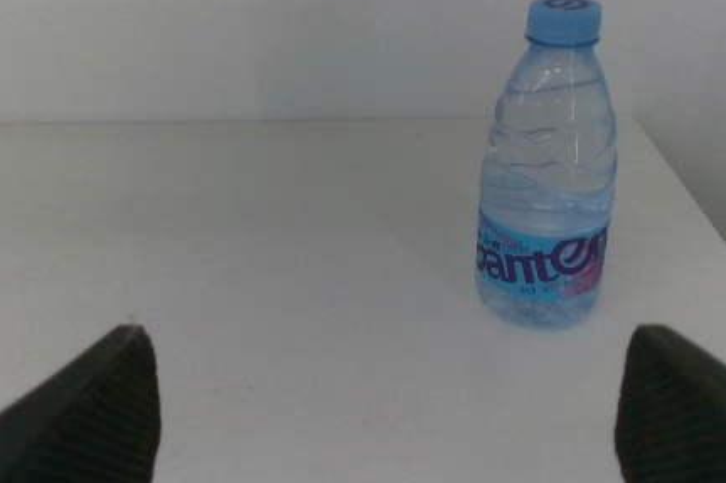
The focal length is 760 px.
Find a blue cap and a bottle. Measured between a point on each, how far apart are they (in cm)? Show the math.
Blue cap: at (563, 14), depth ≈ 33.6 cm
Bottle: at (548, 165), depth ≈ 36.2 cm
Offset in the image plane ≈ 6.6 cm
Depth offset = 36.2 − 33.6 = 2.6 cm
Distance = √(offset in the image plane² + depth offset²) = √(6.6² + 2.6²) = 7.1 cm
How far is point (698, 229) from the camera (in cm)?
48.4
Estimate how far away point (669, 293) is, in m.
0.424
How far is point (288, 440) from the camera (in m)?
0.336
